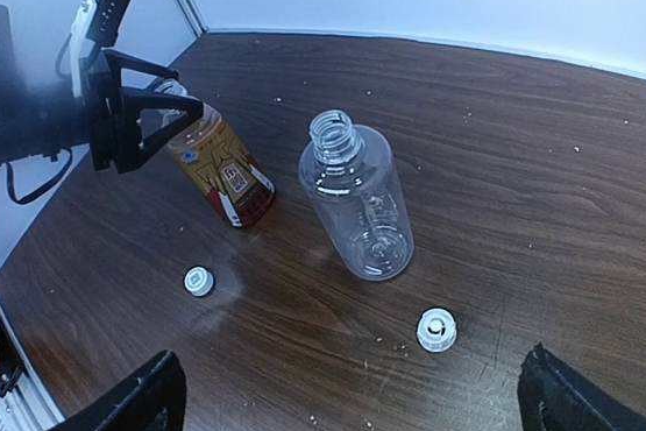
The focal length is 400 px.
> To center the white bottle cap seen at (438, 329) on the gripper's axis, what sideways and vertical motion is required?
right 70 mm / down 144 mm
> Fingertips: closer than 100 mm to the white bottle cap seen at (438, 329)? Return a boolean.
false
